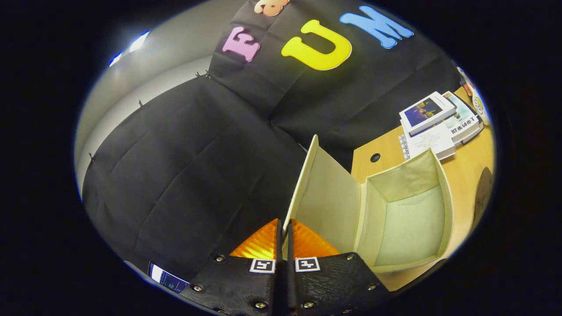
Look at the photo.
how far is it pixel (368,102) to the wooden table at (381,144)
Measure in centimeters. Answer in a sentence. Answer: Measured point to point, pixel (368,102) and the wooden table at (381,144) are 26 cm apart.
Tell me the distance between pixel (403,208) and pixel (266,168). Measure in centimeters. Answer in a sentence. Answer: The distance from pixel (403,208) to pixel (266,168) is 71 cm.
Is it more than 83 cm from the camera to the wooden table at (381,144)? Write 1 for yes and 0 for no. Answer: 0
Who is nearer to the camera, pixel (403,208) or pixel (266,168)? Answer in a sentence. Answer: In this photo, of pixel (403,208) and pixel (266,168), the one closer to the camera is pixel (403,208).
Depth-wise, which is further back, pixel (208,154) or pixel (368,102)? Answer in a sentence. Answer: Of the two, pixel (208,154) and pixel (368,102), the farther is pixel (208,154).
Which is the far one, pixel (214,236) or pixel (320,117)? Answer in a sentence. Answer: Of the two, pixel (214,236) and pixel (320,117), the farther is pixel (320,117).
